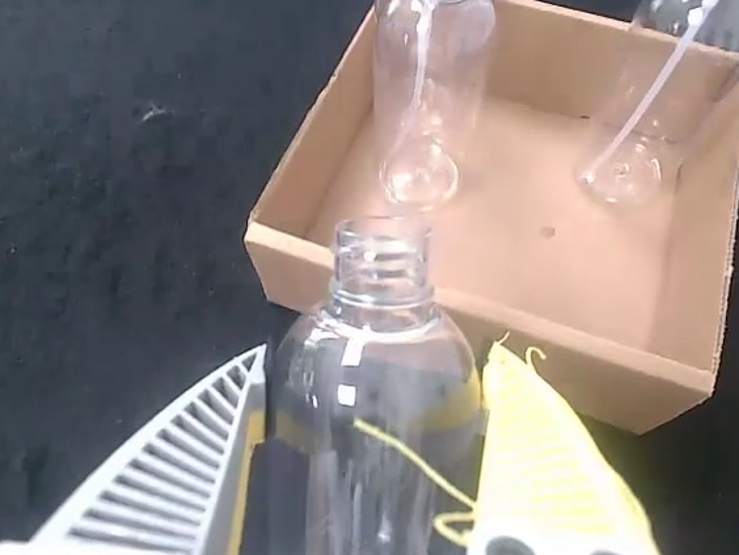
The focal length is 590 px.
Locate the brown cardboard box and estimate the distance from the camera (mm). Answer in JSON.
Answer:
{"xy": [468, 303], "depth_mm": 195}

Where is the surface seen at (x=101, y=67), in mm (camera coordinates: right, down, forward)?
(-153, -120, 336)

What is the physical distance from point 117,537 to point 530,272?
215 mm

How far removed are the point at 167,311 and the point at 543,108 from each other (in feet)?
0.688

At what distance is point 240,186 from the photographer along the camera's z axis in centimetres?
29.1

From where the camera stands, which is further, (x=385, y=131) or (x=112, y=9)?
(x=112, y=9)

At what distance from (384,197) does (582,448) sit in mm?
196

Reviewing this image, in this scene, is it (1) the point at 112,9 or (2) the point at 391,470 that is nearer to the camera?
(2) the point at 391,470

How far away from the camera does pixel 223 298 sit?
259 millimetres

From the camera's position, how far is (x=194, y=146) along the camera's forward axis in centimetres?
30.5

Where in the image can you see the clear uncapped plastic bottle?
[384, 285]

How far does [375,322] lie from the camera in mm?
114

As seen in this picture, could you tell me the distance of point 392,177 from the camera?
0.284 m

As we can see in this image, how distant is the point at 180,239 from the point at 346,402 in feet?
0.624

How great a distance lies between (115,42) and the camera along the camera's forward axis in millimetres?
346

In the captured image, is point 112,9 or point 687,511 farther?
point 112,9

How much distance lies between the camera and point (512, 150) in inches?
11.74

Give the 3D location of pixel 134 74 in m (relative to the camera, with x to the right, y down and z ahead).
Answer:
(-0.133, -0.115, 0.332)

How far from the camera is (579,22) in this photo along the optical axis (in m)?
0.254
